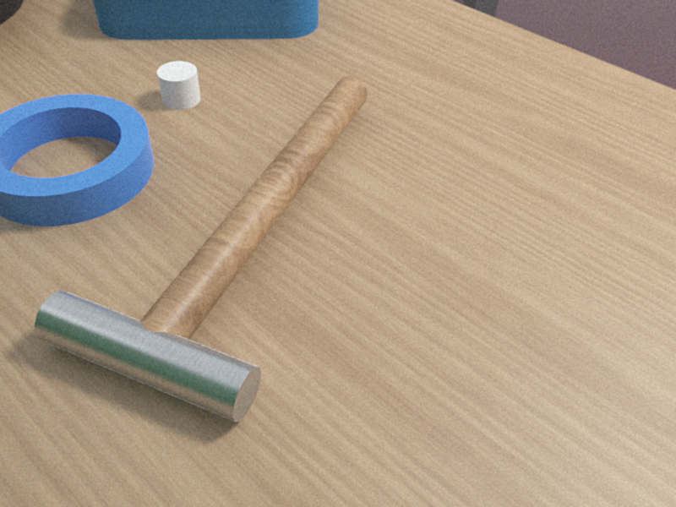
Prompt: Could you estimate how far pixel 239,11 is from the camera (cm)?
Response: 54.1

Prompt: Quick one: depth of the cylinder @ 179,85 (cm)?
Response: 46.5

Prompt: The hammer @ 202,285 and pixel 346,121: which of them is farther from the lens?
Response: pixel 346,121

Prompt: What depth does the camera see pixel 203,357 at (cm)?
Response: 29.3

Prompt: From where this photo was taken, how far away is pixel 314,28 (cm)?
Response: 57.3

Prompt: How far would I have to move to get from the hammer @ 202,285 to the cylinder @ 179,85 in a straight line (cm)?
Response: 20.0

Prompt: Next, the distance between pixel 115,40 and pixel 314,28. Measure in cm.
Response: 17.3

